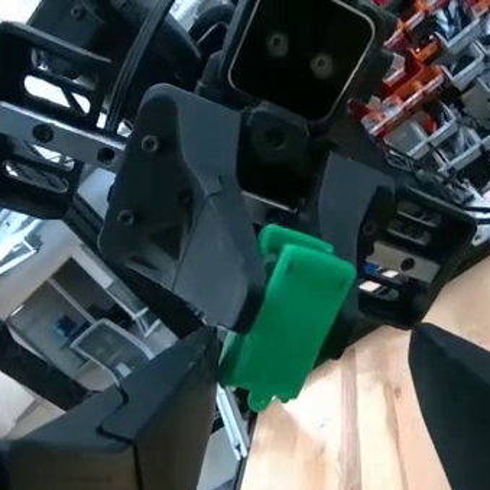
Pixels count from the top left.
Input: Estimate how far the small green clip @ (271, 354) sits to the left or right of the gripper tips.
Output: left: 0.010 meters
